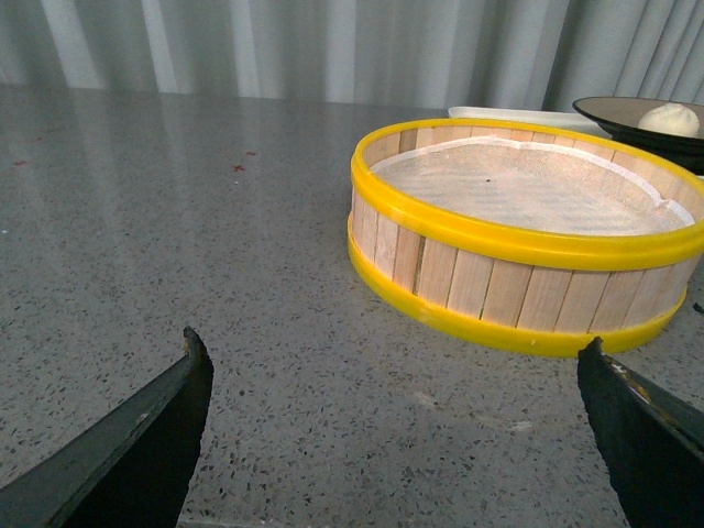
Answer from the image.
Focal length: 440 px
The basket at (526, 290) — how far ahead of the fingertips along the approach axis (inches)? The basket at (526, 290) is 3.8 in ahead.
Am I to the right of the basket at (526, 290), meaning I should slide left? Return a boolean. false
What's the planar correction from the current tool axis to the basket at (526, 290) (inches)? Go 2.9 in right and 1.6 in down.
